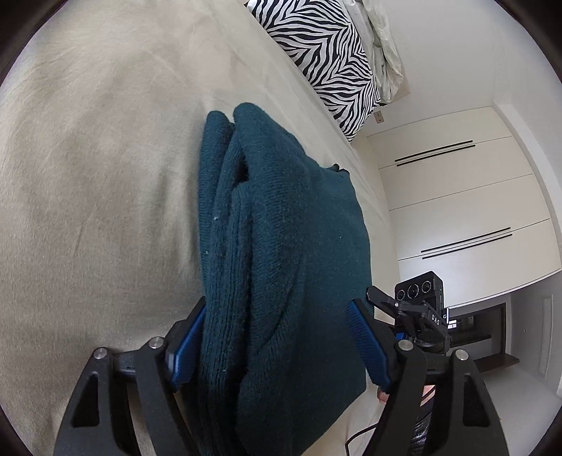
Depth-wise, of the spot at (270, 391) and the spot at (436, 110), the nearer is the spot at (270, 391).
From where the picture was taken, the spot at (278, 316) is about 87 mm away.
The distance from the camera to the spot at (247, 272) comes out to 85 mm.
